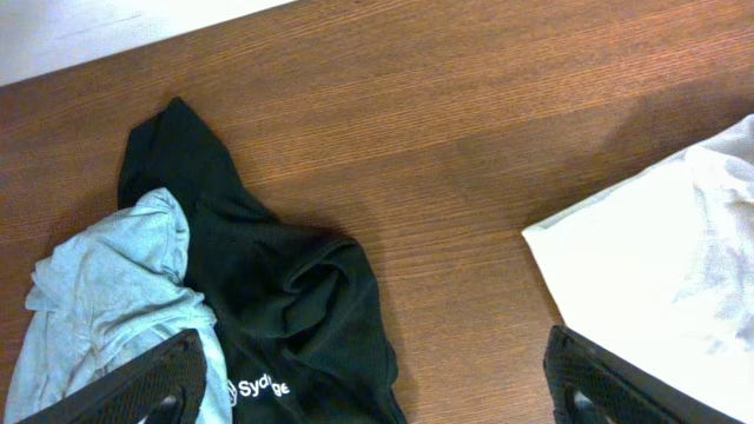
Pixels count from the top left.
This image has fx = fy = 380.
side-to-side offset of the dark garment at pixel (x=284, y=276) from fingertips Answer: Left 71 millimetres
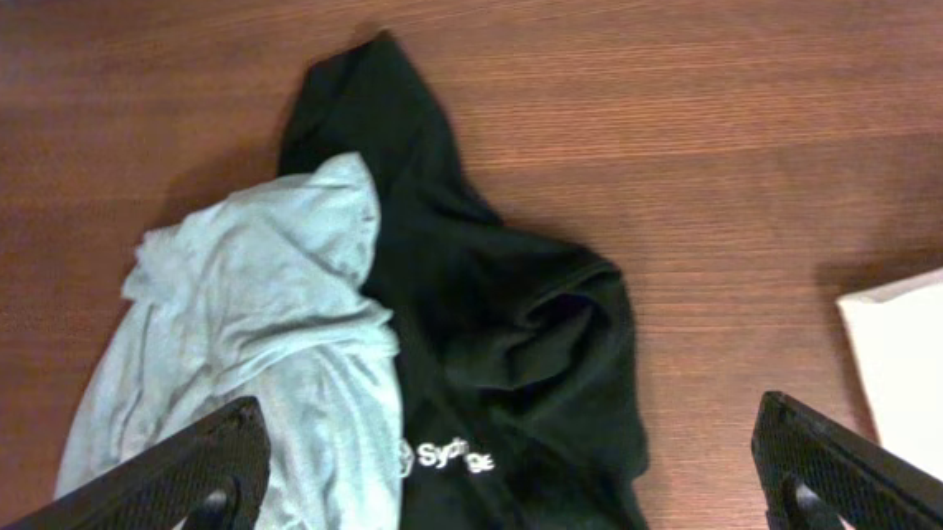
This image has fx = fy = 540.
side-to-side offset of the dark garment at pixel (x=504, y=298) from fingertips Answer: Left 6 millimetres
